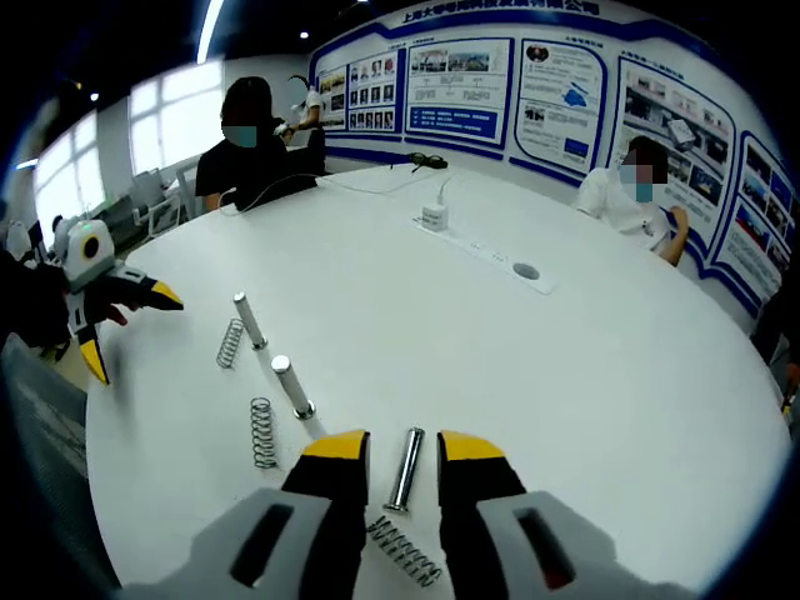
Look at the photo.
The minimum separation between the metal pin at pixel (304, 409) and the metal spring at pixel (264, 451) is 1.9 cm.
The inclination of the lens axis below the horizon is 39 deg.
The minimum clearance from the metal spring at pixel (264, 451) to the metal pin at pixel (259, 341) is 5.4 cm.
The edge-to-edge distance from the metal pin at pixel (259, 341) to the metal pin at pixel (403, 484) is 14.6 cm.
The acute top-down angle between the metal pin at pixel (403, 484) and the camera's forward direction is 12 deg.
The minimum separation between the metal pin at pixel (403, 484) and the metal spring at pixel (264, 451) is 7.6 cm.
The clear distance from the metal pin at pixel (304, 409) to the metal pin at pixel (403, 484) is 6.7 cm.
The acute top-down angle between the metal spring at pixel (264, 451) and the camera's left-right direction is 70 deg.
